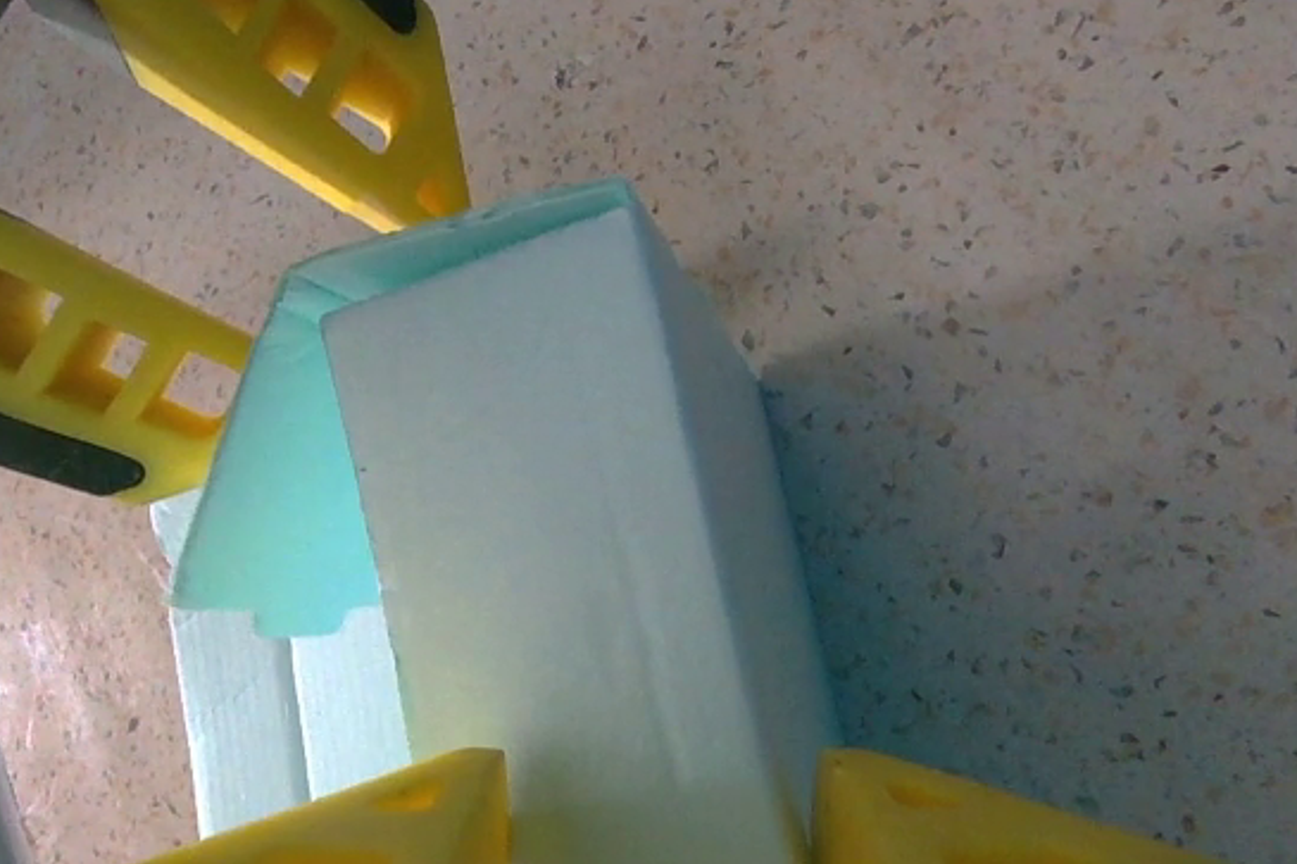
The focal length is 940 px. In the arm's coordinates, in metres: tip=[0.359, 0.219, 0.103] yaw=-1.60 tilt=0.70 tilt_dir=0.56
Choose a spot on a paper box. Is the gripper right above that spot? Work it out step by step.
Paper box: at (574, 584)
Where the gripper would land: (662, 795)
Error right in the image ≈ -0.007 m
Error up in the image ≈ 0.022 m
Image right, in the arm's axes = (cos(yaw), sin(yaw)) = (cos(-1.60), sin(-1.60)) = (-0.029, -1.000)
Image up, in the arm's axes = (-sin(yaw), cos(yaw)) = (1.000, -0.029)
Move = error right · image right + error up · image up = -0.007 · (-0.029, -1.000) + 0.022 · (1.000, -0.029) = (0.022, 0.006) m
Target = tip + move = (0.359, 0.219) + (0.022, 0.006) = (0.381, 0.225) m
Length of the move = √(0.022² + 0.006²) = 0.023 m
Lined up (within 0.02 m)? 0.023 ≥ 0.02, so no
